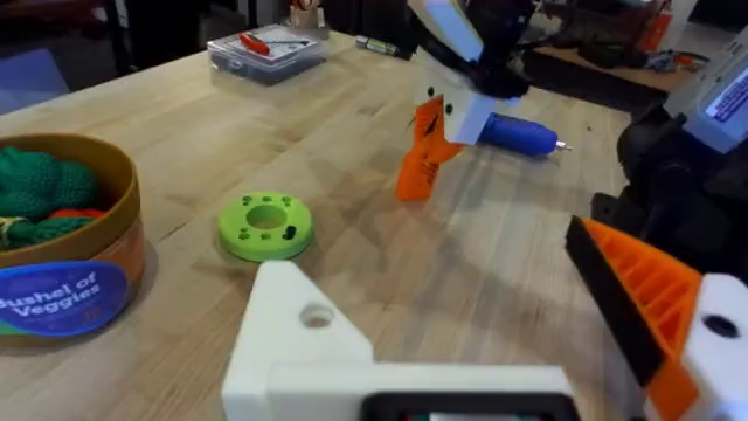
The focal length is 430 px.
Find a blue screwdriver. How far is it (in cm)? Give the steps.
Position in the image: (520, 135)
Edges: (522, 153), (531, 121)
Span in the image = √((531 - 522)² + (153 - 121)²) = 33 px
Real span ≈ 4.7 cm
Depth = focal length × real span / span in the image = 430 × 4.7 / 33 = 61.2 cm
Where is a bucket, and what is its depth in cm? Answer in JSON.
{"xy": [70, 263], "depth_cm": 25.3}
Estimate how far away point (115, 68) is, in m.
2.516
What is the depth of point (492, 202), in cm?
51.7
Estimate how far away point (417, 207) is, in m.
0.487
